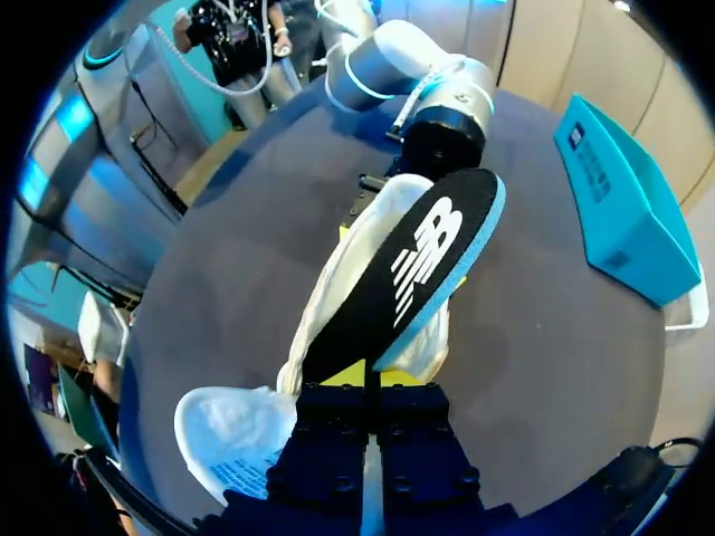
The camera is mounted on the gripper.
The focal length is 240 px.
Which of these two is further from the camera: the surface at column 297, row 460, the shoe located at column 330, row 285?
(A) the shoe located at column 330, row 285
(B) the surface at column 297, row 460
(A)
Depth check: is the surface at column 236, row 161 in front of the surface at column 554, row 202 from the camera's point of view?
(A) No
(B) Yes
(A)
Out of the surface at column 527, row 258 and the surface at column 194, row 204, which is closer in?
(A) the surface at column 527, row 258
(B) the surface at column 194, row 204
(A)
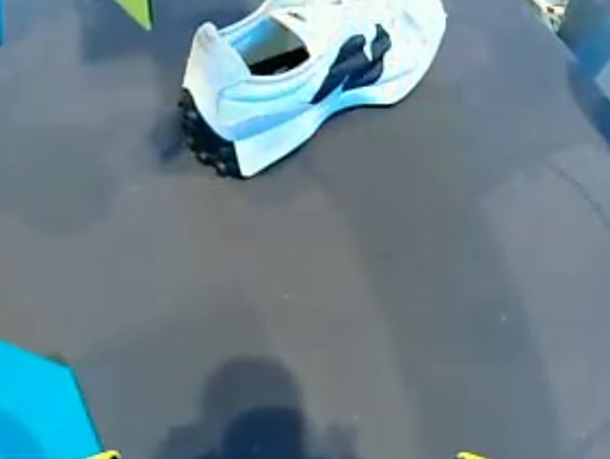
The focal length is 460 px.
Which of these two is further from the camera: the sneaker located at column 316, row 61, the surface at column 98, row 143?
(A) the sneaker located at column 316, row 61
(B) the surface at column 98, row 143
(B)
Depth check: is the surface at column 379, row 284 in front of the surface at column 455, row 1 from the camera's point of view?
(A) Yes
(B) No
(A)
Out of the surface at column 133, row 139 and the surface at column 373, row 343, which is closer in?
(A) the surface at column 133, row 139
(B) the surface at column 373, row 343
(B)
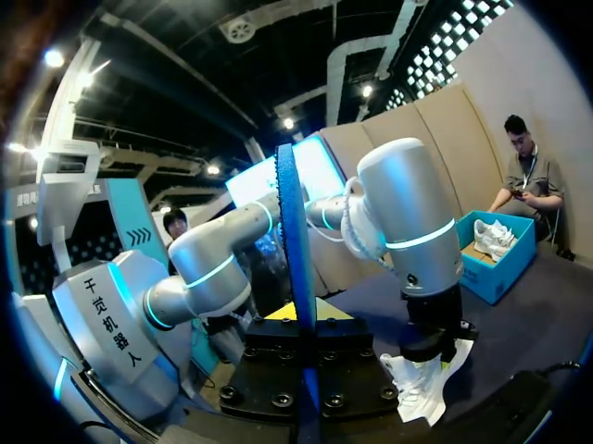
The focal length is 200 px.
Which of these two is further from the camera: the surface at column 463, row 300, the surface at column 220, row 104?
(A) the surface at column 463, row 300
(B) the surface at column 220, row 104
(B)
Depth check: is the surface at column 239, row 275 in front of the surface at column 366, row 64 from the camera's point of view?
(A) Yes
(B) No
(A)
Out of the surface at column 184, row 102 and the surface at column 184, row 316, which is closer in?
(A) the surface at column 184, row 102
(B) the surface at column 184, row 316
(B)
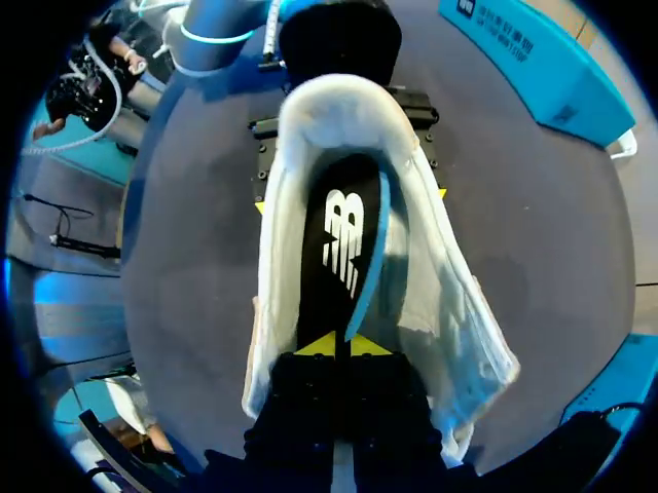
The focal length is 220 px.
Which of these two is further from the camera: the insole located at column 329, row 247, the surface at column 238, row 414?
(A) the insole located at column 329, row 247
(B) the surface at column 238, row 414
(B)
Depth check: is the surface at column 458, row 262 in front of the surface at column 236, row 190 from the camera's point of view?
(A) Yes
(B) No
(A)
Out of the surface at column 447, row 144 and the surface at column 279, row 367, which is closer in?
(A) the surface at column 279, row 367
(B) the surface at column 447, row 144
(A)
